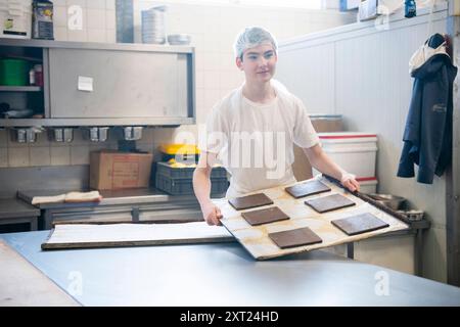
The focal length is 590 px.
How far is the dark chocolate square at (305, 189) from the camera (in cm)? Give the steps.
Edges: (288, 193), (326, 185)
True size ≈ 16.0 cm
Size in pixels = sqrt((326 - 288)^2 + (193 - 185)^2) = 39 px
Depth = focal length * true size / size in pixels = 590 * 16.0 / 39 = 242.1 cm
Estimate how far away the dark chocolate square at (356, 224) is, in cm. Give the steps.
Edges: (331, 221), (389, 225)
True size ≈ 21.0 cm
Size in pixels = sqrt((389 - 331)^2 + (225 - 221)^2) = 58 px
Depth = focal length * true size / size in pixels = 590 * 21.0 / 58 = 213.6 cm
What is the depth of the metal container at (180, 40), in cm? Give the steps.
Edges: (167, 39), (191, 39)
True size ≈ 16.9 cm
Size in pixels = 191 - 167 = 24 px
Depth = focal length * true size / size in pixels = 590 * 16.9 / 24 = 415.5 cm
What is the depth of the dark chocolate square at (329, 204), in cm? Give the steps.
Edges: (304, 202), (355, 204)
True size ≈ 19.7 cm
Size in pixels = sqrt((355 - 304)^2 + (204 - 202)^2) = 51 px
Depth = focal length * true size / size in pixels = 590 * 19.7 / 51 = 227.9 cm
